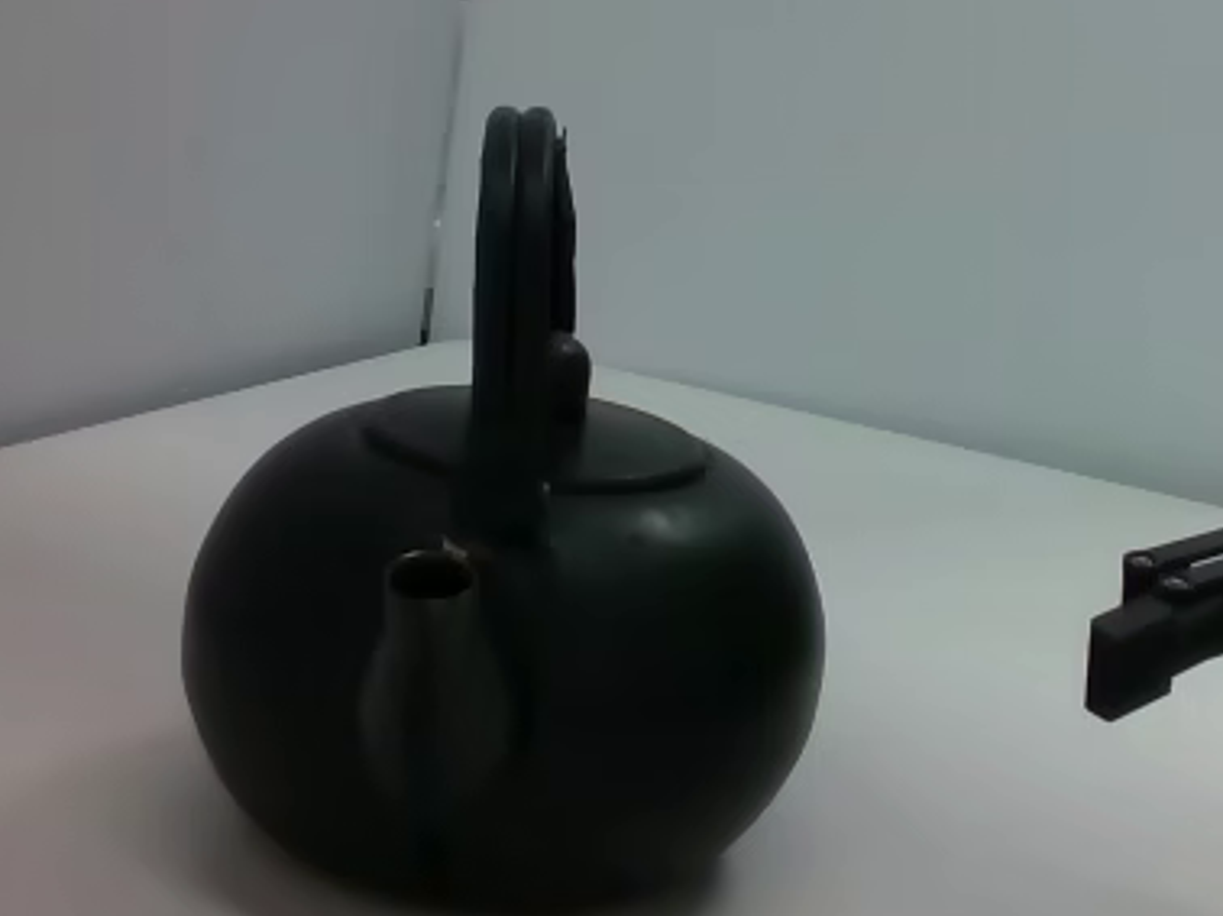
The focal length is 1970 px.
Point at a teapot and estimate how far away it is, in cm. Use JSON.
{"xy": [503, 626], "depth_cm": 35.6}
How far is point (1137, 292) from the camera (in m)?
0.820
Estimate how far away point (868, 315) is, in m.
0.860
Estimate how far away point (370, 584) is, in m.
0.370
